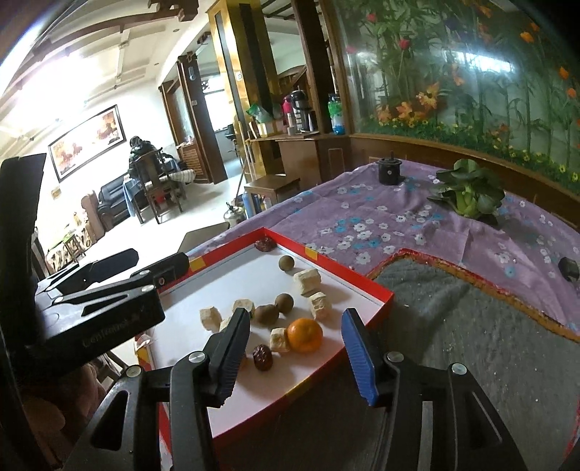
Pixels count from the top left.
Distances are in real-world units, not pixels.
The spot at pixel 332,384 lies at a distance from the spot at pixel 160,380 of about 16.3 centimetres.
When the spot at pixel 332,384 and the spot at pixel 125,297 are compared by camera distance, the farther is the spot at pixel 332,384.
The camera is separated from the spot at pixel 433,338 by 19.2 centimetres.
